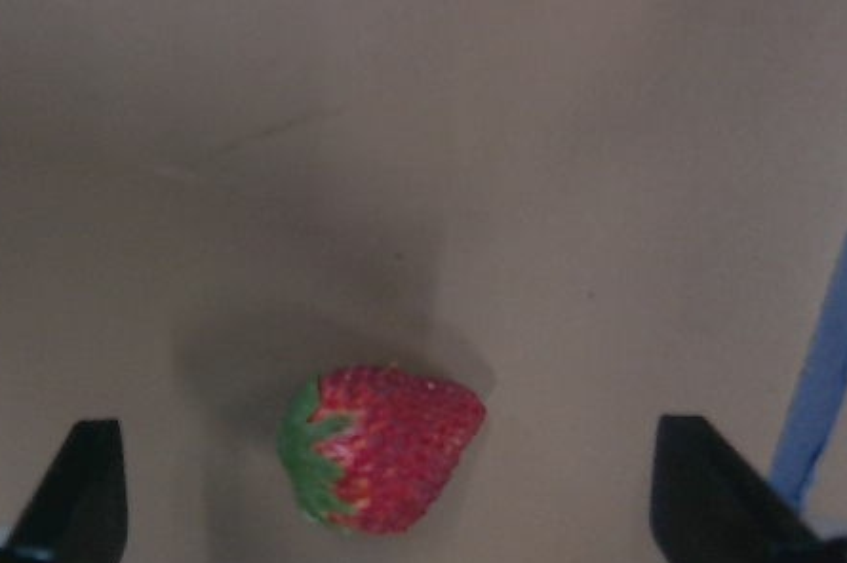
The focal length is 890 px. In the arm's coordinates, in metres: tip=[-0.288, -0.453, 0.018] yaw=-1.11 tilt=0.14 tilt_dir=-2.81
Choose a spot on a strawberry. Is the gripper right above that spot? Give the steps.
Strawberry: pixel (372, 438)
Going straight down, the gripper lands at: (385, 450)
Offset right in the picture ~ -0.003 m
Offset up in the picture ~ 0.005 m
Picture right, in the arm's axes = (cos(yaw), sin(yaw)) = (cos(-1.11), sin(-1.11)) = (0.445, -0.896)
Picture up, in the arm's axes = (-sin(yaw), cos(yaw)) = (0.896, 0.445)
Move = offset right * picture right + offset up * picture up = -0.003 * (0.445, -0.896) + 0.005 * (0.896, 0.445) = (0.003, 0.005) m
Target = tip + move = (-0.288, -0.453) + (0.003, 0.005) = (-0.285, -0.448) m
Length of the move = sqrt(0.003**2 + 0.005**2) = 0.006 m
Lined up (within 0.02 m)? 0.006 < 0.02, so yes
